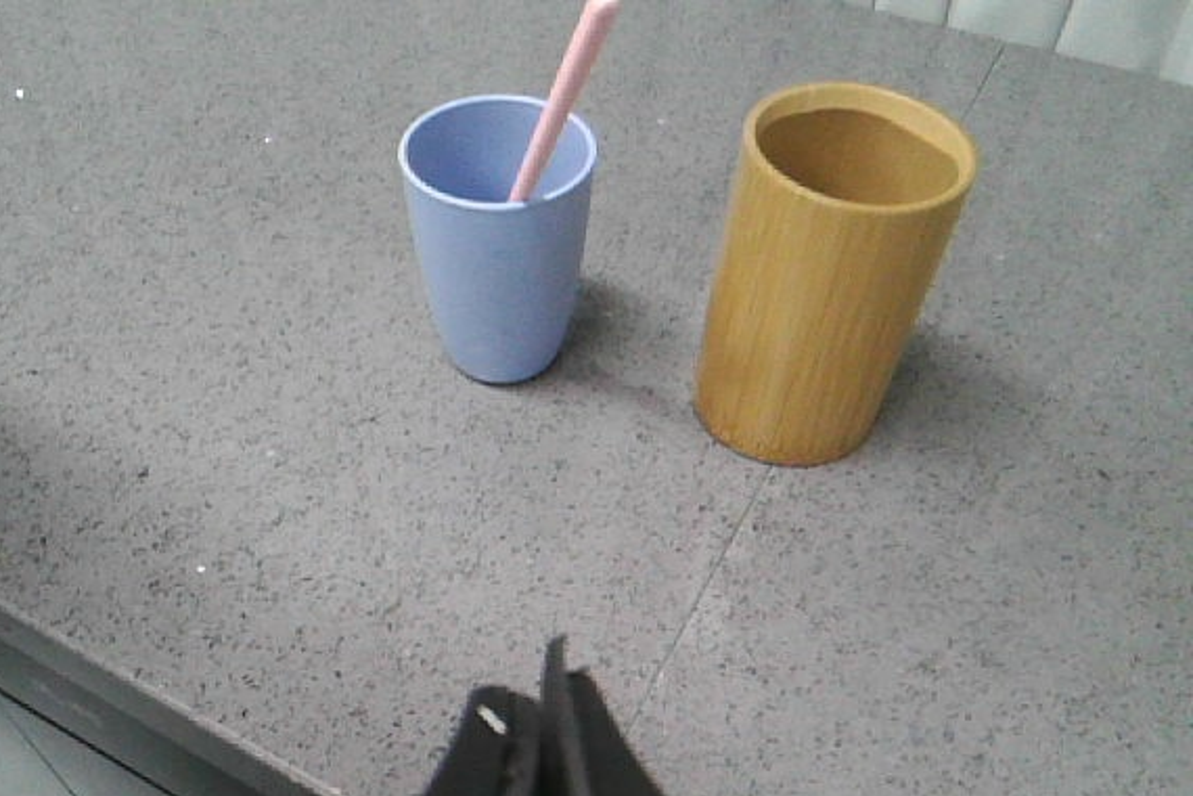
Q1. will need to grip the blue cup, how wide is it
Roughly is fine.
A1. 3 inches

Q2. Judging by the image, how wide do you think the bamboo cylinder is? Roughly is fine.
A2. 3 inches

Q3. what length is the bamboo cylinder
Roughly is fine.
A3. 6 inches

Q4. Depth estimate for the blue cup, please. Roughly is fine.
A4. 16 inches

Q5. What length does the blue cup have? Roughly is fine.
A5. 5 inches

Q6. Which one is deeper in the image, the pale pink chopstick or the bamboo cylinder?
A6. the bamboo cylinder

